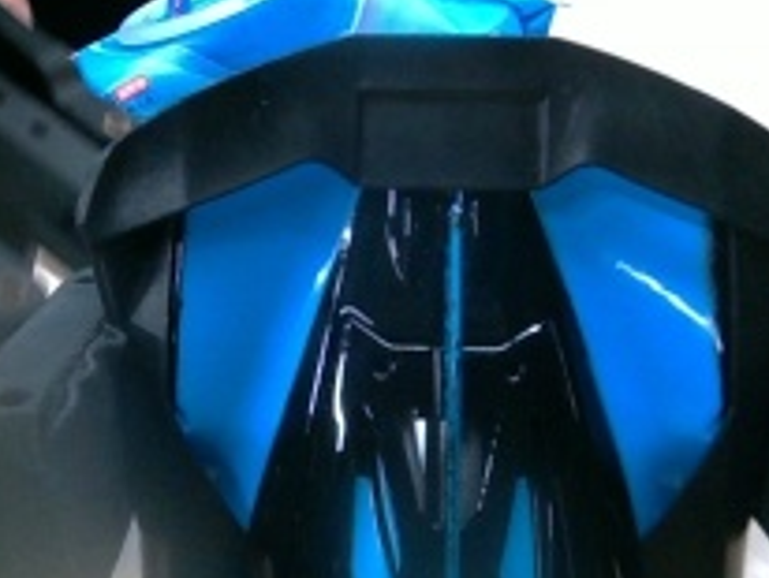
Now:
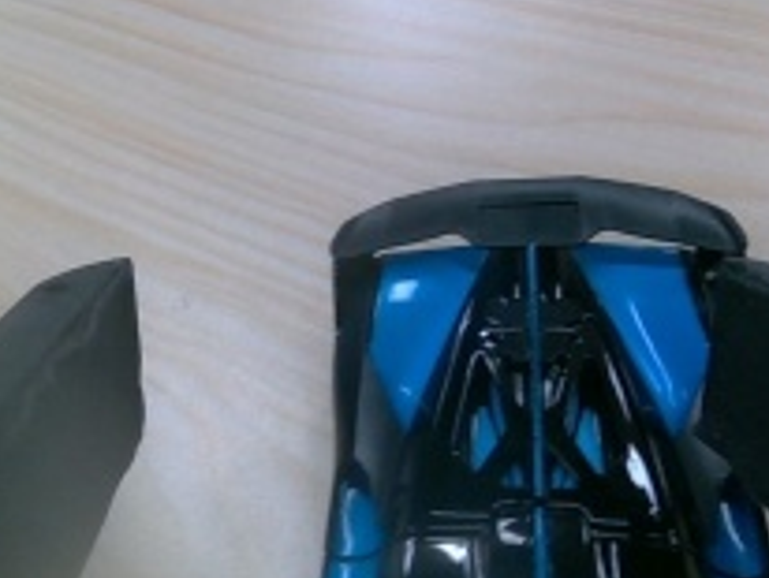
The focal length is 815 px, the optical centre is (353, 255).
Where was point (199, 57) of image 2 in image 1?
out of view
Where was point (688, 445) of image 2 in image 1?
moved
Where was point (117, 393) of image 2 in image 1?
on the gripper
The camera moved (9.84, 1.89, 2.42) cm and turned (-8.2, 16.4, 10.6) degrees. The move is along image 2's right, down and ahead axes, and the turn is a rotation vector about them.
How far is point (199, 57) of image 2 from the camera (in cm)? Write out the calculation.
Same point in image 1: out of view, so can't triangulate
Depth ≈ 23.8 cm
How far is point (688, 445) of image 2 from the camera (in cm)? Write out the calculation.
Same point in image 1: it moved, so can't triangulate
Depth ≈ 9.7 cm
